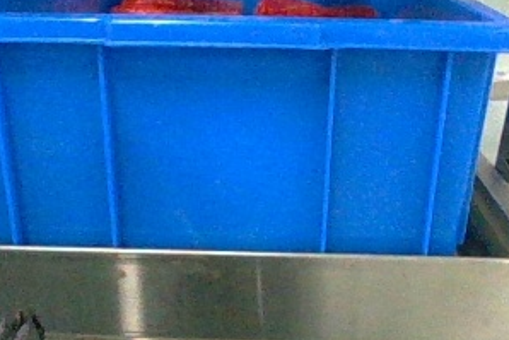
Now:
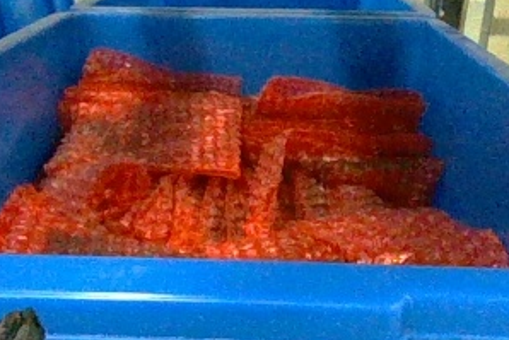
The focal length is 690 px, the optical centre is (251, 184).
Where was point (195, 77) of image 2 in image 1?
[208, 0]
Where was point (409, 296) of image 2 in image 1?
[324, 23]
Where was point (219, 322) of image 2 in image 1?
[233, 34]
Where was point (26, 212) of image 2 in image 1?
hidden
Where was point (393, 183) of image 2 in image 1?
hidden
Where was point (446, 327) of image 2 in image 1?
[342, 39]
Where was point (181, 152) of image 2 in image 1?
hidden
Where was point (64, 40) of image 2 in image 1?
out of view
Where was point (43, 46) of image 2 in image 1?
out of view
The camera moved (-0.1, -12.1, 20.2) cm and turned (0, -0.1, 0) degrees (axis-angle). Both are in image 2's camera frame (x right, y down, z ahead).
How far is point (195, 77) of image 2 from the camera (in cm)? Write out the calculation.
Match in image 1: (208, 0)
Lens distortion: small
With the camera's turn undone = (208, 0) rotated by (0, 0.1, 0) degrees = (209, 0)
Disparity in y = 0 - 77 = -77 px
Pixels from centre = 0 - 184 = -184 px
Depth = (focal length * move down - pixels from centre * move ahead) / disparity = (690 * (-12.1) - (-184) * 20.2) / (-77) = (-8349 - (-3716.8)) / (-77) = -4632.2 / (-77) = 60.2 cm
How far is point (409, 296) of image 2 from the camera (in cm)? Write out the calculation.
Match in image 1: (324, 23)
Lens distortion: small
With the camera's turn undone = (324, 23) rotated by (0, 0.1, 0) degrees = (325, 23)
Disparity in y = 23 - 296 = -273 px
Pixels from centre = 23 - 184 = -161 px
Depth = (focal length * move down - pixels from centre * move ahead) / disparity = (690 * (-12.1) - (-161) * 20.2) / (-273) = (-8349 - (-3252.2)) / (-273) = -5096.8 / (-273) = 18.7 cm
